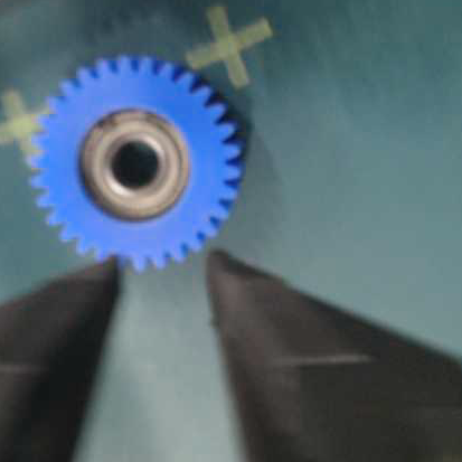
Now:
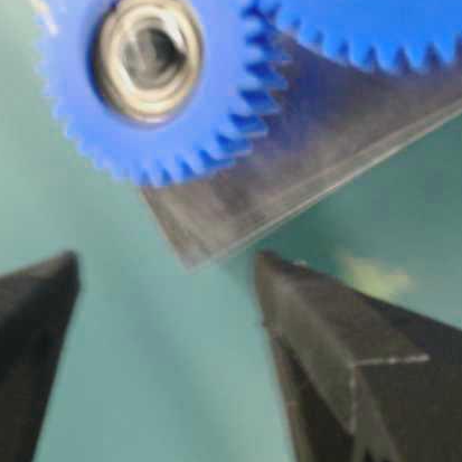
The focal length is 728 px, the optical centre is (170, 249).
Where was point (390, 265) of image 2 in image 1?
[31, 100]
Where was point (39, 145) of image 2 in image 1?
out of view
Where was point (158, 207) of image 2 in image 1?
out of view
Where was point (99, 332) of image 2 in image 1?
out of view
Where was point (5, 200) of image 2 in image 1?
out of view
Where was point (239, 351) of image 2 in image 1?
out of view
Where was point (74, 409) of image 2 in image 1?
out of view
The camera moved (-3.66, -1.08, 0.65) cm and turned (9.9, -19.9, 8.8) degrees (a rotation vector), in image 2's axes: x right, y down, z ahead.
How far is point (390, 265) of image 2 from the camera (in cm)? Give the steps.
Match in image 1: (31, 100)
Lens distortion: small
Corrected for the turn = (31, 100) rotated by (-9.9, 19.9, -8.8) degrees = (275, 232)
Shift in x = 275 - 390 = -115 px
Pixels from centre = 275 - 170 = 105 px
Depth = (focal length * move right - pixels from centre * move ahead) / shift = (728 * (-3.66) - 105 * 0.65) / (-115) = (-2664.48 - 68.25) / (-115) = -2732.73 / (-115) = 23.8 cm
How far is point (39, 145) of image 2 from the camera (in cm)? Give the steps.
Match in image 1: out of view, so can't triangulate
Depth by eye: about 28.7 cm
